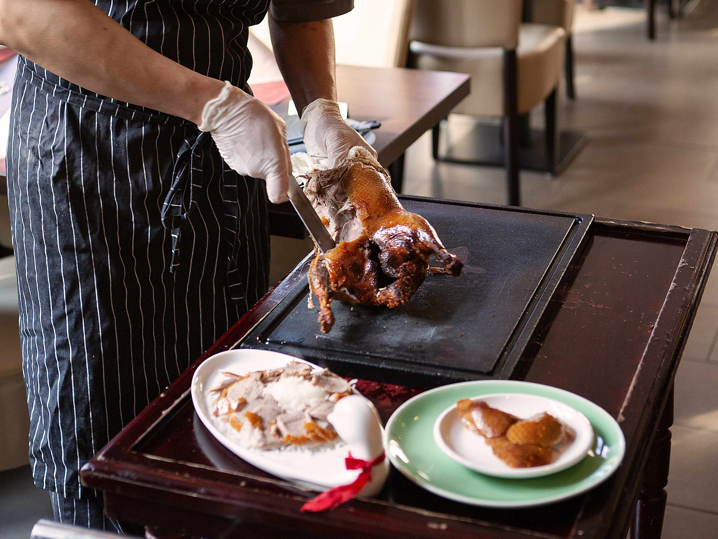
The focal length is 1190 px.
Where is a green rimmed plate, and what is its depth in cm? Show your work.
Position in the image: (487, 488)
Edge pixels: (384, 440), (621, 458)
Size in pixels = √((621 − 384)² + (458 − 440)²) = 238 px
Physical size ≈ 26.0 cm
Distance = focal length × physical size / size in pixels = 1190 × 26.0 / 238 = 130.0 cm
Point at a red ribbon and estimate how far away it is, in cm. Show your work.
Position in the image: (345, 489)
Edge pixels: (302, 511), (383, 453)
Size in pixels = √((383 − 302)² + (511 − 453)²) = 100 px
Physical size ≈ 10.5 cm
Distance = focal length × physical size / size in pixels = 1190 × 10.5 / 100 = 125.0 cm
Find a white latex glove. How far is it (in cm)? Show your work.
Position in the image: (250, 138)
Edge pixels: (218, 96), (287, 200)
Size in pixels = √((287 − 218)² + (200 − 96)²) = 125 px
Physical size ≈ 17.3 cm
Distance = focal length × physical size / size in pixels = 1190 × 17.3 / 125 = 164.7 cm
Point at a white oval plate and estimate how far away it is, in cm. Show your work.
Position in the image: (273, 460)
Edge pixels: (203, 362), (338, 486)
Size in pixels = √((338 − 203)² + (486 − 362)²) = 183 px
Physical size ≈ 20.2 cm
Distance = focal length × physical size / size in pixels = 1190 × 20.2 / 183 = 131.4 cm
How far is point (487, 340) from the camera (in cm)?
152.7
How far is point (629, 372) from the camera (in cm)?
147.6
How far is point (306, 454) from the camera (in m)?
1.313
